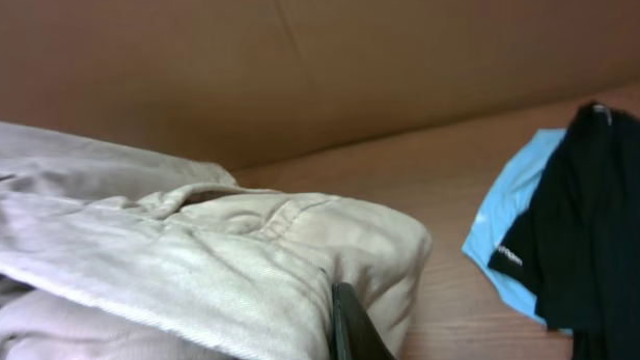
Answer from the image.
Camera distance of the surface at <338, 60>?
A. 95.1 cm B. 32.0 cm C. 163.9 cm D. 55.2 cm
D
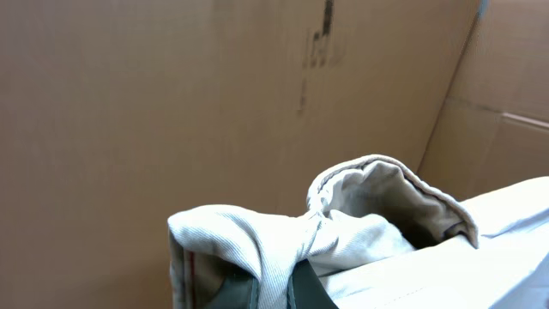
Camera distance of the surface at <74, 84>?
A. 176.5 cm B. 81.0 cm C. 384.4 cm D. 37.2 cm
D
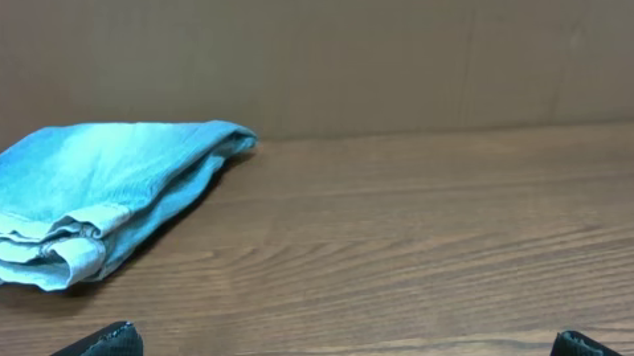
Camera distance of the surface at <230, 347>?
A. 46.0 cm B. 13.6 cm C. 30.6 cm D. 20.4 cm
C
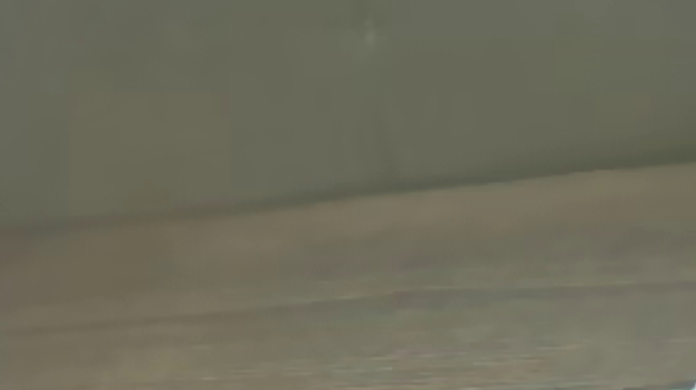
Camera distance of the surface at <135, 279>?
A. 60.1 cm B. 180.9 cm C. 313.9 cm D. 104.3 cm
A
